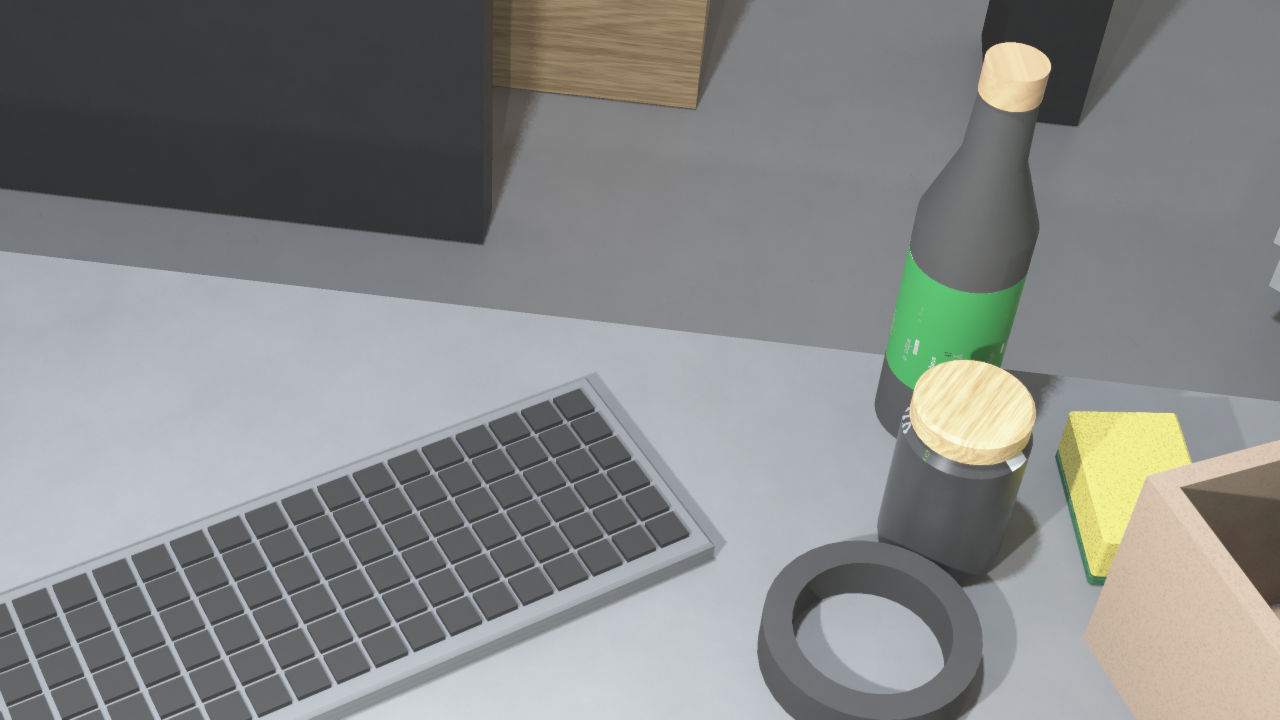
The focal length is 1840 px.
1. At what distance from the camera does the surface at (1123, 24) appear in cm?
236.7
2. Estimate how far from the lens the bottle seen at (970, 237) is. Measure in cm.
87.5
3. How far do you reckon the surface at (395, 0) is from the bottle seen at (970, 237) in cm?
102.5
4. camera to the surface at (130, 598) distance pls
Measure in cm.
85.5
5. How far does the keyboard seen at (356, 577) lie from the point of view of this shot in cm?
87.2
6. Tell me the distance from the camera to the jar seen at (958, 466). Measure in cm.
85.2
